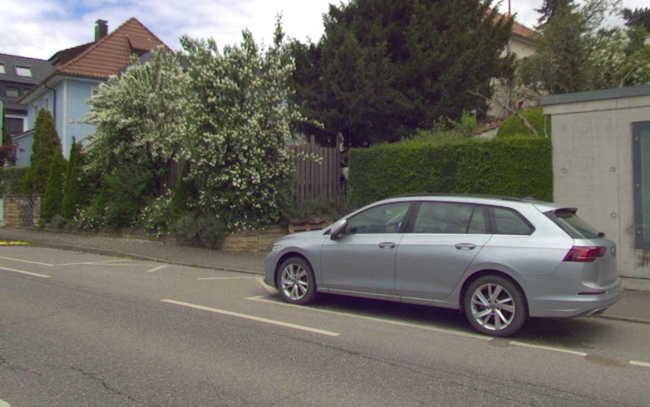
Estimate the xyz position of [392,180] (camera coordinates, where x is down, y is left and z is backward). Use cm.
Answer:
(-44, -130, -1035)

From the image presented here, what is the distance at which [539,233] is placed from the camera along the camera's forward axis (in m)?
5.53

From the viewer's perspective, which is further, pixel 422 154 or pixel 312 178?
pixel 312 178

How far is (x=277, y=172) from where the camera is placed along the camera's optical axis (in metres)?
13.3

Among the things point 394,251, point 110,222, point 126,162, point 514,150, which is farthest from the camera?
point 126,162

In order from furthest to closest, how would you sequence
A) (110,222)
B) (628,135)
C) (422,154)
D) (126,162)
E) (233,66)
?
(126,162), (110,222), (233,66), (422,154), (628,135)

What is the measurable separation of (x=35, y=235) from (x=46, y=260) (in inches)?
273

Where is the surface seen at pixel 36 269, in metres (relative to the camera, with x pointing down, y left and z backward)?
(1.25, 5.68, -10.59)

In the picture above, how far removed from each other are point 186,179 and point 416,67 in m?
7.33

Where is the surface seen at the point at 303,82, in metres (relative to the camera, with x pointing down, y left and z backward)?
(-3.88, 0.71, -17.55)

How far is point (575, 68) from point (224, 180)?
40.1 ft

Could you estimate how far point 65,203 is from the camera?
1781 centimetres

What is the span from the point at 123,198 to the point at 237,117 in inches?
198

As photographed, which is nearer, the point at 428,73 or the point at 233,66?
the point at 233,66

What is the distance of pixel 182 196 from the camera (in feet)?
47.7

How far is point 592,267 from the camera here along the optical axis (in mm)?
5288

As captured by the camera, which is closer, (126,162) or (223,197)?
(223,197)

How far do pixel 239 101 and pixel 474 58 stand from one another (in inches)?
259

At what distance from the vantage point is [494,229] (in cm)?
588

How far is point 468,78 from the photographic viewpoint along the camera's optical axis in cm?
1457

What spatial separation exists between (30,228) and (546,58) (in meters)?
21.4

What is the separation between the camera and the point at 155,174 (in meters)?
16.5

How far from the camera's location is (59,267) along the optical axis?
432 inches
